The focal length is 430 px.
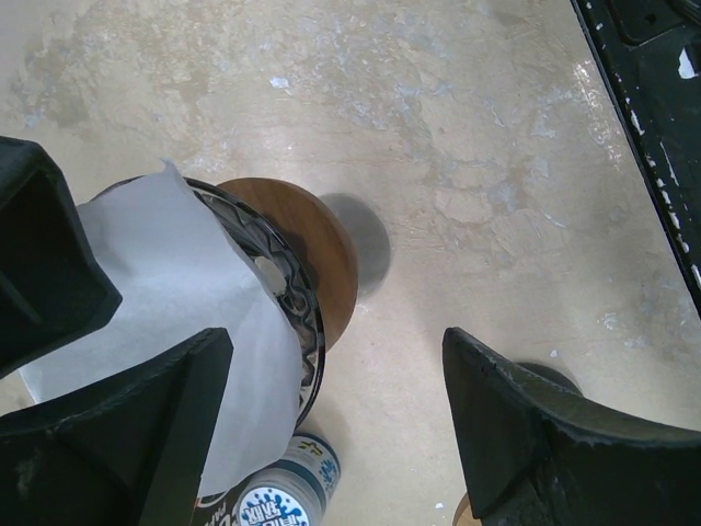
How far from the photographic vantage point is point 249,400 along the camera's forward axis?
0.127 m

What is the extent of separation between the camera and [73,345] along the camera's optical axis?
5.76 inches

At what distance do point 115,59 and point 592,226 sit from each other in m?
0.414

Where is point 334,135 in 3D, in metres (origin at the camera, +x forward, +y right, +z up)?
(0.333, -0.017, 0.102)

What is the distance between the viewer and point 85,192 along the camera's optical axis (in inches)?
15.77

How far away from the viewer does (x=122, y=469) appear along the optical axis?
0.262ft

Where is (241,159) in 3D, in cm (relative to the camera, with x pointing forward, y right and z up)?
(35.5, -9.6, 8.9)

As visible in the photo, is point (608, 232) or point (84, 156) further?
point (84, 156)

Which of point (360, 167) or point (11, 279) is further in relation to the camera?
point (360, 167)

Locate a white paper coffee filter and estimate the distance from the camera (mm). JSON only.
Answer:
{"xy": [164, 285], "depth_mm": 125}

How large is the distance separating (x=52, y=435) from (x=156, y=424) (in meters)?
0.033

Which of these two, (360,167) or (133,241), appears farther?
(360,167)

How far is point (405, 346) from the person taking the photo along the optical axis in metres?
0.347

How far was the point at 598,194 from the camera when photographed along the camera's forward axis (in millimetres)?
294

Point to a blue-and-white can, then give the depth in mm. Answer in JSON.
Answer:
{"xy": [279, 499], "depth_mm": 317}

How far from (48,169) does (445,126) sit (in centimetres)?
26.8

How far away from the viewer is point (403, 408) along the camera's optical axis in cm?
35.6

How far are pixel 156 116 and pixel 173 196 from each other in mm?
304

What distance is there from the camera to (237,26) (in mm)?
338

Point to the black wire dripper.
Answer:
[287, 287]
